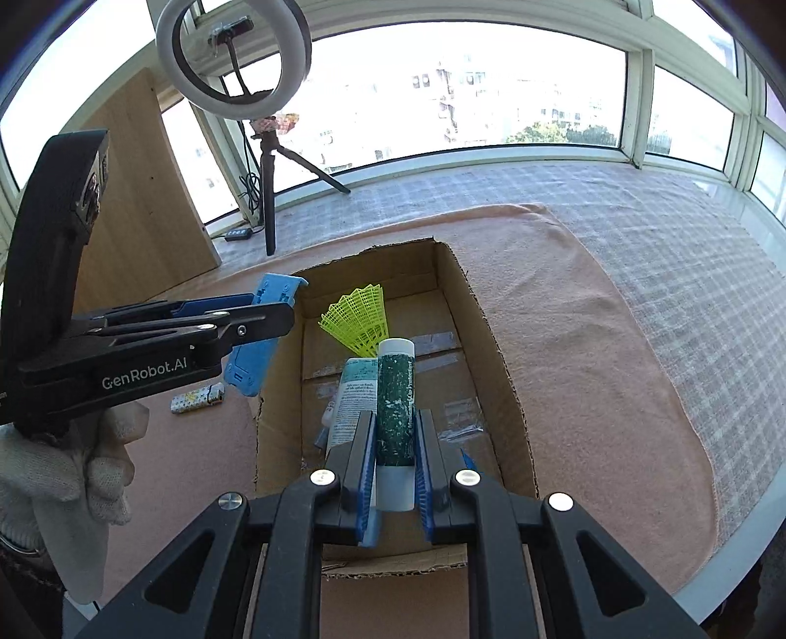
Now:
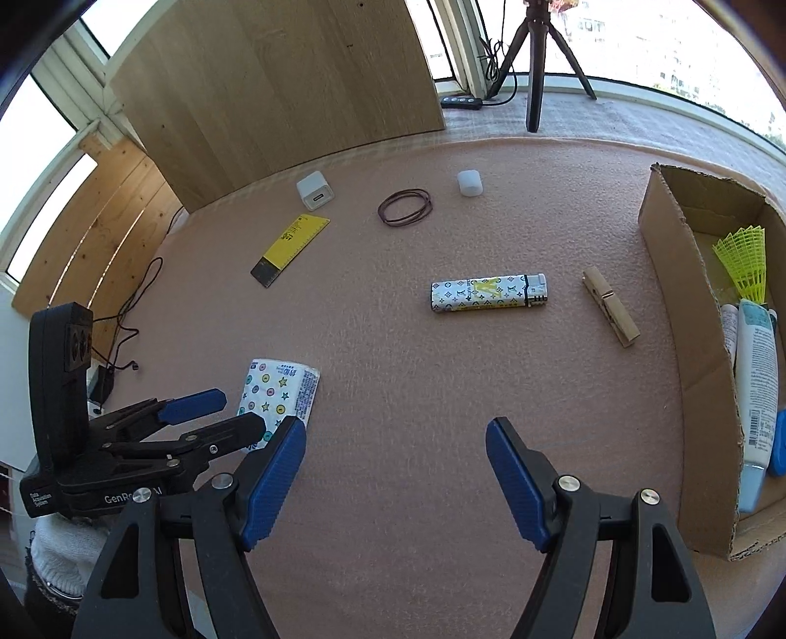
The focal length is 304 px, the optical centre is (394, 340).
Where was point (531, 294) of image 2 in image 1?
[211, 397]
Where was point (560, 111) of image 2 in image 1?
[307, 221]
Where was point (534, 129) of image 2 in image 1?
[271, 252]
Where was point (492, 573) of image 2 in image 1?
hidden
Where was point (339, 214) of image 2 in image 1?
hidden
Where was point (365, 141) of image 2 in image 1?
[174, 283]
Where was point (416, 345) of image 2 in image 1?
[168, 434]
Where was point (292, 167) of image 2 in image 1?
hidden
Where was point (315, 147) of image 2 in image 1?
[147, 290]
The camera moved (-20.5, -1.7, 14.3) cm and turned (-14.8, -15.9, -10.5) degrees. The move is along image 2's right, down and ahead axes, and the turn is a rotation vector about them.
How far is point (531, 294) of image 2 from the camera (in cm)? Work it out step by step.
In image 1: (211, 397)
Lens distortion: too large to triangulate
Estimated depth ~ 18.6 cm
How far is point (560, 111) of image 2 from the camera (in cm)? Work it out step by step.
In image 1: (307, 221)
Lens distortion: too large to triangulate
Estimated depth ~ 28.4 cm
